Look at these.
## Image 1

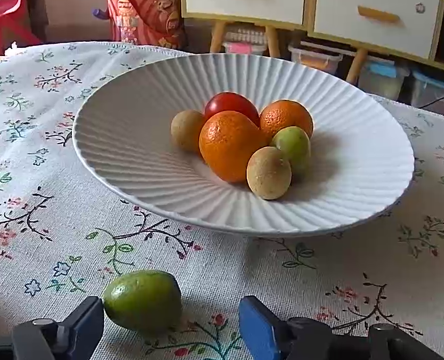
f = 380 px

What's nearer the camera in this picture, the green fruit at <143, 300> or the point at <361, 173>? The closer one is the green fruit at <143, 300>.
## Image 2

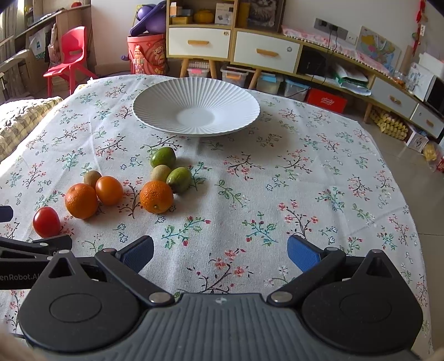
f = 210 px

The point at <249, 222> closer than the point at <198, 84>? yes
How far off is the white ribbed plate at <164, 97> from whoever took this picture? It's about 33.6 cm away.
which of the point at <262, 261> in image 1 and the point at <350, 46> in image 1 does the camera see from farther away I'd go with the point at <350, 46> in image 1.
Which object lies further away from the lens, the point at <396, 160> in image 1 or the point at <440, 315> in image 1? The point at <396, 160> in image 1 sits farther back.
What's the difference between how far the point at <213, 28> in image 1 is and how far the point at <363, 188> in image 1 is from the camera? Approximately 93.3 cm.
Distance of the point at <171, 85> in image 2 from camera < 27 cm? no
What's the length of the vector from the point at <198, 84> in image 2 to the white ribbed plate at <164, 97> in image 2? 7.5 cm
